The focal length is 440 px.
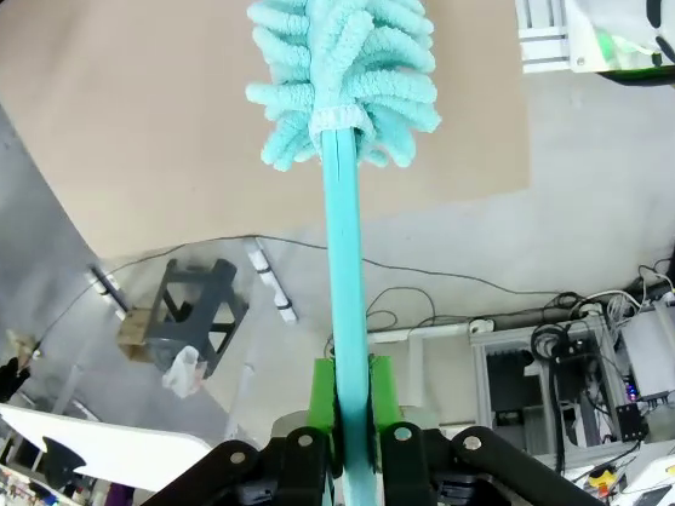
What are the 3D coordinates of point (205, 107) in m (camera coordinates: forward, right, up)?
(0.426, -0.136, 0.152)

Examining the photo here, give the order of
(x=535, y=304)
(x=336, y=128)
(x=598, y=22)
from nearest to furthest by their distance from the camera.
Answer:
(x=336, y=128)
(x=598, y=22)
(x=535, y=304)

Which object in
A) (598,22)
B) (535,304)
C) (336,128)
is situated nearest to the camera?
(336,128)

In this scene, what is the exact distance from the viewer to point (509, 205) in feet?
4.74

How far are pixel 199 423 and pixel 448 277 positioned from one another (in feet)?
7.26

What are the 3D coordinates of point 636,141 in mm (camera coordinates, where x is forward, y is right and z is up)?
(1190, 993, 372)

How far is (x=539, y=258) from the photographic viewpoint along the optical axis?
157.8cm

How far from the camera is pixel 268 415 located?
8.920 ft

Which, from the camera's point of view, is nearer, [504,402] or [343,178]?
[343,178]

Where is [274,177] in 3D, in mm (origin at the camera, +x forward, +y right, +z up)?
(475, -69, 83)

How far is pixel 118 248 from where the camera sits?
57.8cm

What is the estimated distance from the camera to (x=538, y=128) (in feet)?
4.07

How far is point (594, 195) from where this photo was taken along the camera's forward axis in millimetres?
1359

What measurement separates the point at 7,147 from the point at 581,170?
226.0cm

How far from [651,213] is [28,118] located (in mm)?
1822

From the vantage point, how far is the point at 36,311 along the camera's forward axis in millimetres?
2301

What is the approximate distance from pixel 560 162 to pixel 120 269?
194.8 centimetres

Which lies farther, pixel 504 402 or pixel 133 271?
pixel 133 271

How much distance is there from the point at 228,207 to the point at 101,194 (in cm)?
18.1

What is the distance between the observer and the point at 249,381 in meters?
1.53

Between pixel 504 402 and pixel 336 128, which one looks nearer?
pixel 336 128

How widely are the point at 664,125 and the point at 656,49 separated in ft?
3.64

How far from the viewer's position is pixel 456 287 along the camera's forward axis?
1742 millimetres
